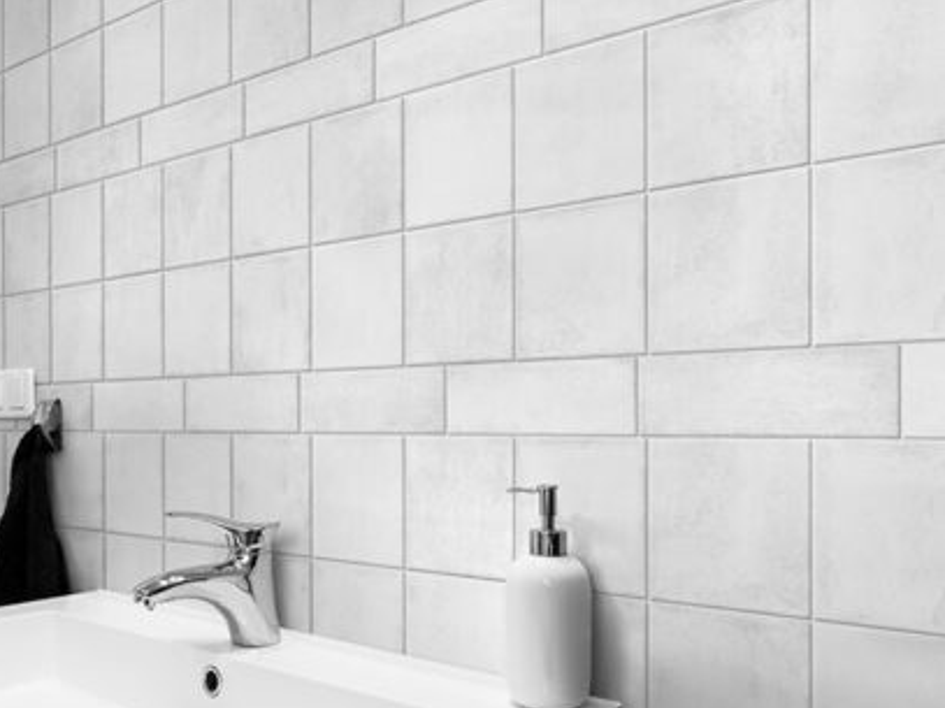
1. What distance separates the black cloth hanging on hook at <26, 532> from the soap dispenser at <549, 618> (meters)?
0.793 metres
